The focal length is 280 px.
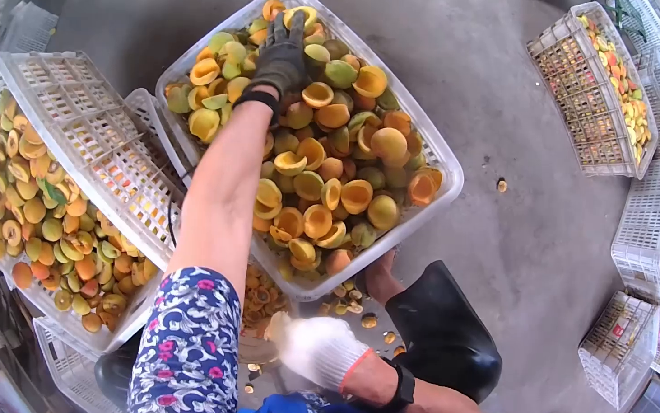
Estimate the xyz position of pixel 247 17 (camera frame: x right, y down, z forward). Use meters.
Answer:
(-0.156, -0.370, 0.436)

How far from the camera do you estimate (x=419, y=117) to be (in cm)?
42.1

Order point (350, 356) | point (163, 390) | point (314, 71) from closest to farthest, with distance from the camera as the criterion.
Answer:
point (163, 390) < point (350, 356) < point (314, 71)

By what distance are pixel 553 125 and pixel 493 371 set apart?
0.788 m

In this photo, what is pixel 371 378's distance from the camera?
0.845 feet

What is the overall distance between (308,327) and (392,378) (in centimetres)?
11.7

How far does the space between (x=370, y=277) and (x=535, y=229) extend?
21.92 inches

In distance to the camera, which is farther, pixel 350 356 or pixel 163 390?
pixel 350 356

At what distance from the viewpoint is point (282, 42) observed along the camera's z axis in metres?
0.400

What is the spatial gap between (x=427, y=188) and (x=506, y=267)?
520mm

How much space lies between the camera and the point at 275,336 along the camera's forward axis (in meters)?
0.319

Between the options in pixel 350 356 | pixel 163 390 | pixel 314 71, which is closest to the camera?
pixel 163 390

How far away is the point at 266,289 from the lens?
0.638 m

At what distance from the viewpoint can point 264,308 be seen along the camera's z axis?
0.635 metres

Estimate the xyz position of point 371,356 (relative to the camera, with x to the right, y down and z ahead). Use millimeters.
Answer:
(47, 167, 277)

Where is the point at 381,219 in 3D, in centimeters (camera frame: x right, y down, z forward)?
(8.2, 2.0, 43.6)

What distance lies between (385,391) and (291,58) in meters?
0.471

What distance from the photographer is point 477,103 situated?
0.679 meters

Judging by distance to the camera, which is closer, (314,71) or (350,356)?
(350,356)

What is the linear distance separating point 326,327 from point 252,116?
0.271m

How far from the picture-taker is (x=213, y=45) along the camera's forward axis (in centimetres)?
41.6

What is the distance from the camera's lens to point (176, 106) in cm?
44.7
